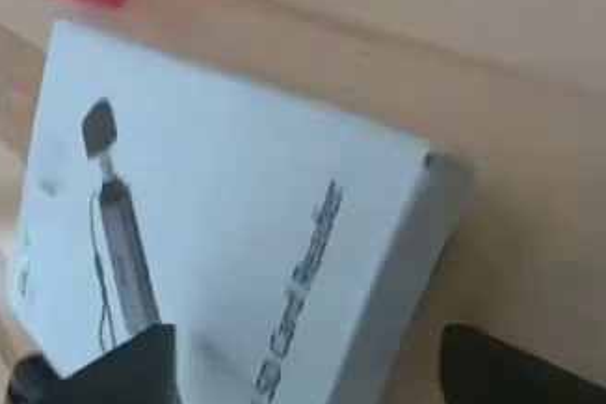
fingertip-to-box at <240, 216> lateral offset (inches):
left by 0.5
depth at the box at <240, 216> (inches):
4.2
